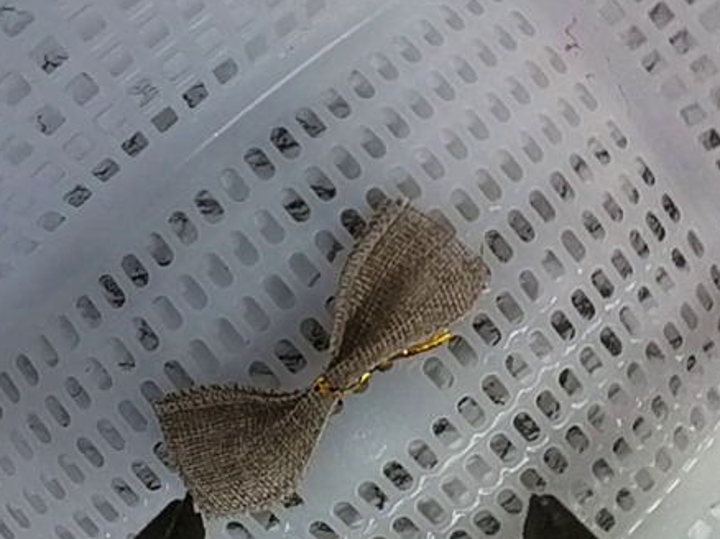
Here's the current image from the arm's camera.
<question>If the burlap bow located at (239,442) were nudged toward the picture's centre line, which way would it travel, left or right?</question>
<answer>Right</answer>
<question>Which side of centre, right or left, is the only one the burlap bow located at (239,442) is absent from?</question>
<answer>Right</answer>
